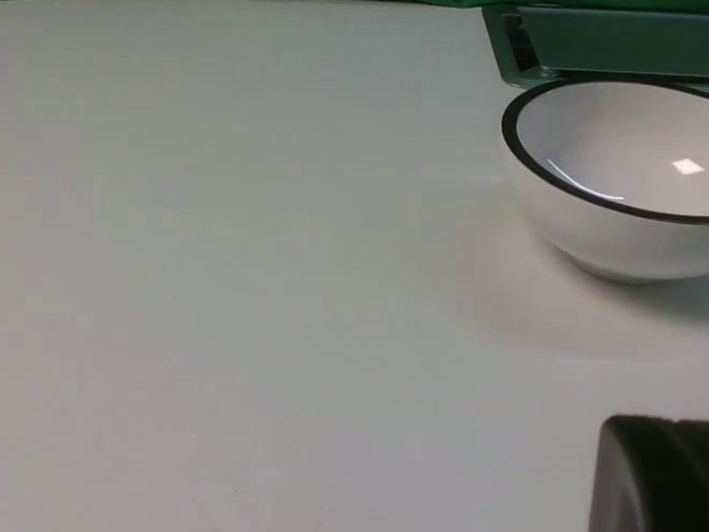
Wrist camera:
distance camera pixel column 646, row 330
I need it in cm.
37.8 centimetres
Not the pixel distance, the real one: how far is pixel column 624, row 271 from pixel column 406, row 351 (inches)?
3.4 inches
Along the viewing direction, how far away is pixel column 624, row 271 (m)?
0.367 metres
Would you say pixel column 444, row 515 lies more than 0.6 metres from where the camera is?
No
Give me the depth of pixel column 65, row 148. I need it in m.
0.465 metres
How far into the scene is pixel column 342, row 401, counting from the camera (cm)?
33.6 centimetres
